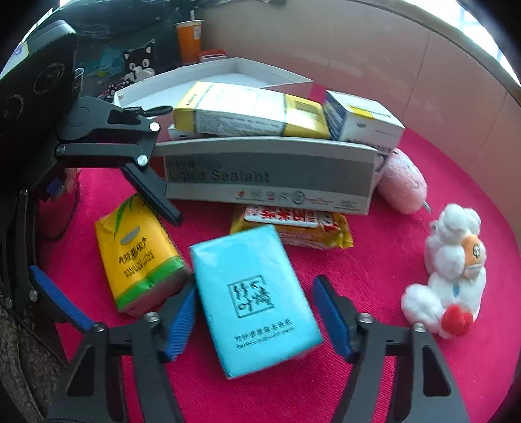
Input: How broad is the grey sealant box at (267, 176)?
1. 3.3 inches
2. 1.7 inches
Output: 2
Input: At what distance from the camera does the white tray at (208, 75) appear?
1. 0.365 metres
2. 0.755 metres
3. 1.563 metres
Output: 1
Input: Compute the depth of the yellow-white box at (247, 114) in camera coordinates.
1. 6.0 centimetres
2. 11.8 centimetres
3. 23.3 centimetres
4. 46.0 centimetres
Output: 2
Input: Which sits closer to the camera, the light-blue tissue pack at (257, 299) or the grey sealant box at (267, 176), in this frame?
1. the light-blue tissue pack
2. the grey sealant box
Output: 1
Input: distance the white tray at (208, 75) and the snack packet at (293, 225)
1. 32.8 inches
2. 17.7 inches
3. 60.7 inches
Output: 2
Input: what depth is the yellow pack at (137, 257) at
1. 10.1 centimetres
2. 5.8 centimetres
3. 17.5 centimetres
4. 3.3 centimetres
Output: 1
